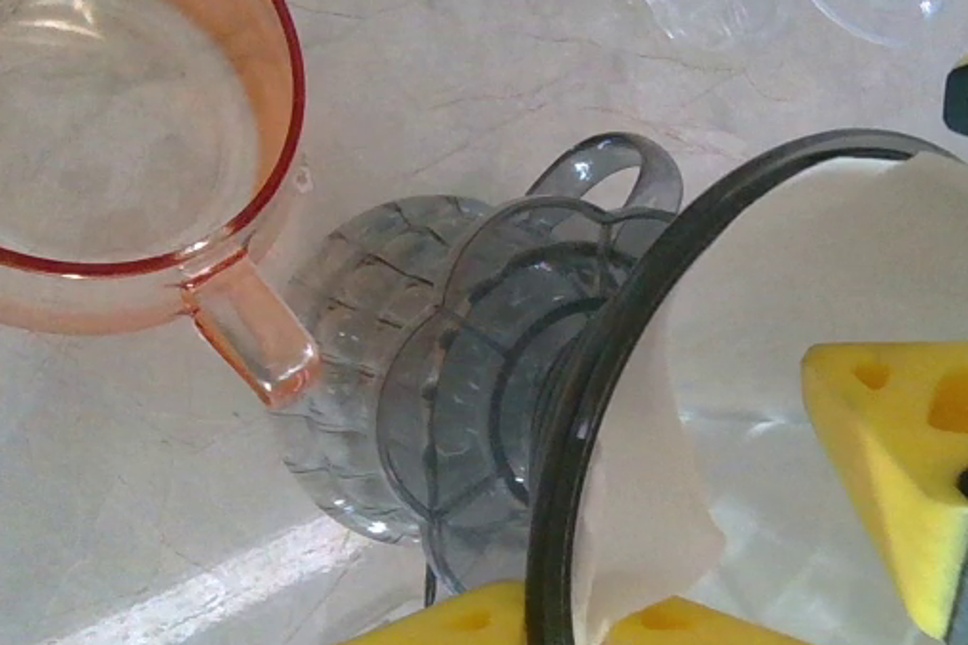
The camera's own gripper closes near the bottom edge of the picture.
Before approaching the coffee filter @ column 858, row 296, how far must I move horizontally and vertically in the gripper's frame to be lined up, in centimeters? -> It's 4.8 cm to the right and 2.4 cm up in the gripper's frame.
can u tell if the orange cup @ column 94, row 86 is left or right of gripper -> Easy: left.
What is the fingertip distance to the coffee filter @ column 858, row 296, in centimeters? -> 7.1 cm.
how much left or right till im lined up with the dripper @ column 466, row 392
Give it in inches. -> Roughly 0.8 in to the left.
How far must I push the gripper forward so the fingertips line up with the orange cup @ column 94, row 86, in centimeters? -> Around 14.1 cm to go.
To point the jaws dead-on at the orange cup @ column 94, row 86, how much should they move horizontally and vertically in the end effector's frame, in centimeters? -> To center the orange cup @ column 94, row 86 on the tool axis, the gripper moves 12.5 cm to the left and 4.5 cm up.
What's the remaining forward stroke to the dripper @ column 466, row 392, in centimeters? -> The dripper @ column 466, row 392: 6.5 cm.
